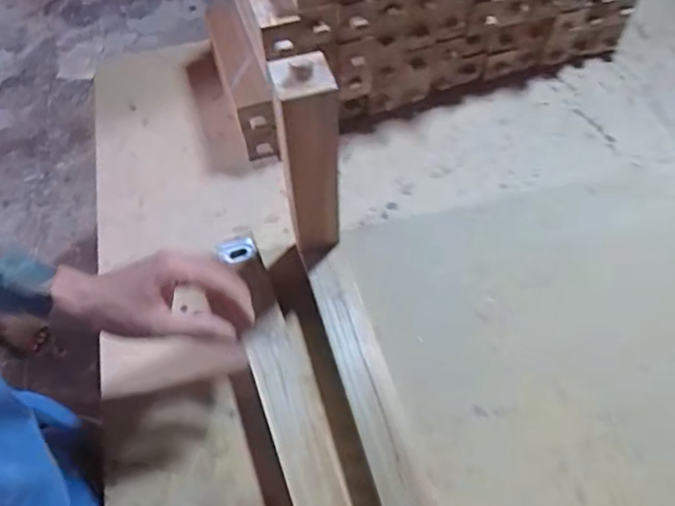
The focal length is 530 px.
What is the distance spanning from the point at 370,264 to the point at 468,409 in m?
0.192

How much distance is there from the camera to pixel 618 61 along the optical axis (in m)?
0.779

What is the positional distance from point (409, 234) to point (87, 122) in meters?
1.926

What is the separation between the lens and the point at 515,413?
53.7 centimetres

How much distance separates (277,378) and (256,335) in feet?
0.156

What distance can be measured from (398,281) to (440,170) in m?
0.177

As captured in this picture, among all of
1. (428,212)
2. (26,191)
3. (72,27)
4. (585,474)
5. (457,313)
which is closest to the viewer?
(585,474)

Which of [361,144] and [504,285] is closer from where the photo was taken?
[504,285]

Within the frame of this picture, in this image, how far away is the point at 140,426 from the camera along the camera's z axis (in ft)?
1.745

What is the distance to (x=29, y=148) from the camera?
6.203ft

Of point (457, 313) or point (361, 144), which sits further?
point (361, 144)

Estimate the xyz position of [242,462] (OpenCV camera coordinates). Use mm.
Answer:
(-92, 202, 511)

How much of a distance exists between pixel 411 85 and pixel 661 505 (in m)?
0.578

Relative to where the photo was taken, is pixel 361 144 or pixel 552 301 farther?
pixel 361 144

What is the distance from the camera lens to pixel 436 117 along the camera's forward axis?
0.746 metres

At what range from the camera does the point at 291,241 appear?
25.34 inches

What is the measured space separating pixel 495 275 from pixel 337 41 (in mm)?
332

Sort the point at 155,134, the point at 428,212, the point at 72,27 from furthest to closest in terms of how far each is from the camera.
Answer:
the point at 72,27 → the point at 155,134 → the point at 428,212

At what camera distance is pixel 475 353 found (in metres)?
0.568

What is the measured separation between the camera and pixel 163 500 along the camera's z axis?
49.3 centimetres

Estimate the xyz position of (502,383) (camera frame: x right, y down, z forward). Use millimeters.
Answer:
(172, 137, 553)

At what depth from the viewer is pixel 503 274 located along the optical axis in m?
0.615

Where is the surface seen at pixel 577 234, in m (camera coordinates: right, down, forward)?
(0.290, -0.022, 0.639)
